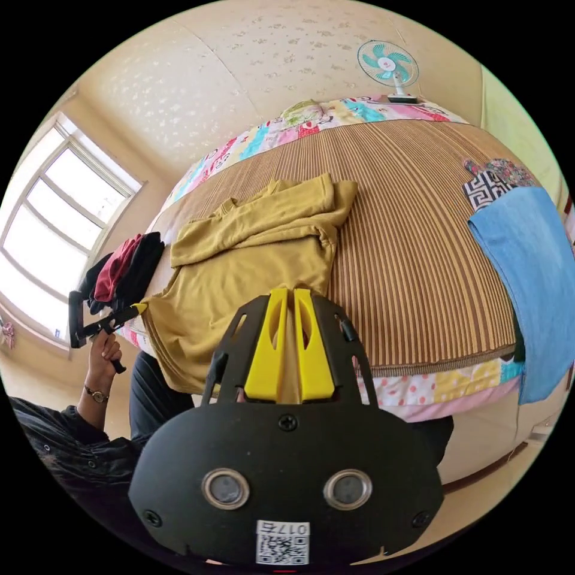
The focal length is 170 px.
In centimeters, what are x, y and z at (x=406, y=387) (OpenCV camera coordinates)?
(14.2, 11.2, 15.5)

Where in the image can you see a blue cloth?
(533, 258)

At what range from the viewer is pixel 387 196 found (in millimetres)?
264

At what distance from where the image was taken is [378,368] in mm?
179

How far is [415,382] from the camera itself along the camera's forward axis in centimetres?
15.2

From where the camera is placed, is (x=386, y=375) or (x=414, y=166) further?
(x=414, y=166)

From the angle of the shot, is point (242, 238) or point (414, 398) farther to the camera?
point (242, 238)

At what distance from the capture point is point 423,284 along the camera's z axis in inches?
7.49

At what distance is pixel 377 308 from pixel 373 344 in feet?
0.16

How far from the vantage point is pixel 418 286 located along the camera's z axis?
0.19 m

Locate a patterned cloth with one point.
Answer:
(494, 176)

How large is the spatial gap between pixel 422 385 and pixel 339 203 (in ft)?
1.01

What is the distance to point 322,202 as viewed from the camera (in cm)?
26.6

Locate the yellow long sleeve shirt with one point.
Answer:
[240,263]

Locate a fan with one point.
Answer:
(387, 63)

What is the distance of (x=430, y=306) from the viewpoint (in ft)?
0.58

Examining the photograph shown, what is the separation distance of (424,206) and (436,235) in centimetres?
7.0

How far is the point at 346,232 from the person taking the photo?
0.891 ft

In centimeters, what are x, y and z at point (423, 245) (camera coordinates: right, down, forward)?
(21.0, -7.7, 20.7)

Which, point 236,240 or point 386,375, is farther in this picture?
point 236,240

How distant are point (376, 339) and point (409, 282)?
0.305 ft
